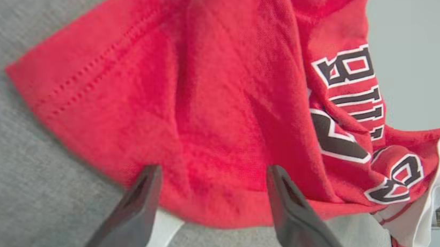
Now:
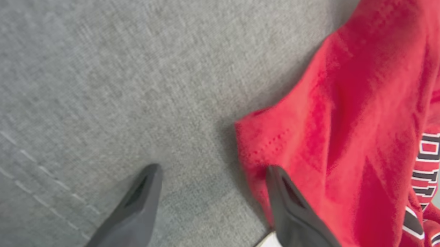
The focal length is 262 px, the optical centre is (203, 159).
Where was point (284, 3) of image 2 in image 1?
out of view
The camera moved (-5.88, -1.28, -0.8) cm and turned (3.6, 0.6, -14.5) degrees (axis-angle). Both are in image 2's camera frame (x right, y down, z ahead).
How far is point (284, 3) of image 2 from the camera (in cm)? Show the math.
Match in image 1: out of view, so can't triangulate
Depth ≈ 10.1 cm
